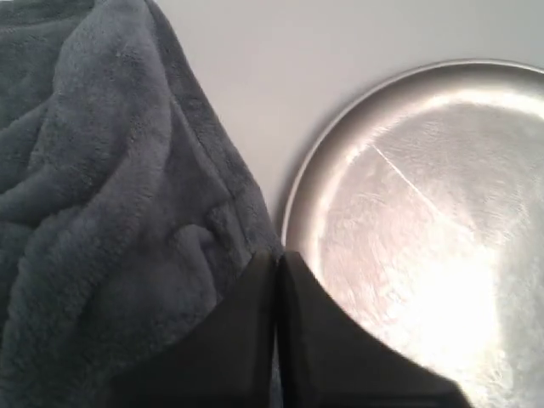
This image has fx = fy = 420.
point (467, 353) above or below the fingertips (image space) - below
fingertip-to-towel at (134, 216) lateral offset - left 6.6 centimetres
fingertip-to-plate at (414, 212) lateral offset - right 9.2 centimetres
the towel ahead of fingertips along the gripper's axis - 8.5 centimetres
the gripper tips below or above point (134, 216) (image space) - below
